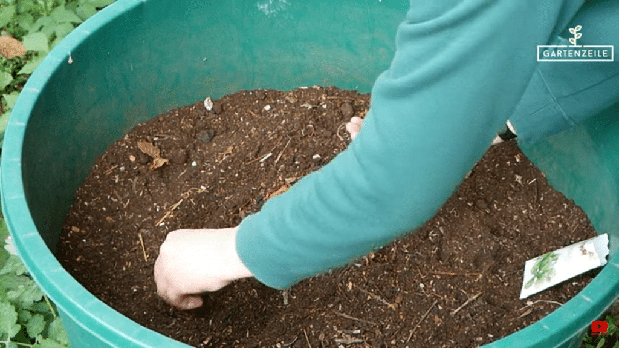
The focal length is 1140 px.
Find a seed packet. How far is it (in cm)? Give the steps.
Location: (563, 264)
Edge pixels: (522, 284), (608, 243)
Size in pixels = sqrt((608 - 522)^2 + (284 - 243)^2) = 95 px
True size: about 12.0 cm
Distance from the camera = focal length * true size / size in pixels = 1140 * 12.0 / 95 = 144.0 cm
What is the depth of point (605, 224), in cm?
151.0
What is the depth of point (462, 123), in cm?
100.9
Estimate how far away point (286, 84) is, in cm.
178.5
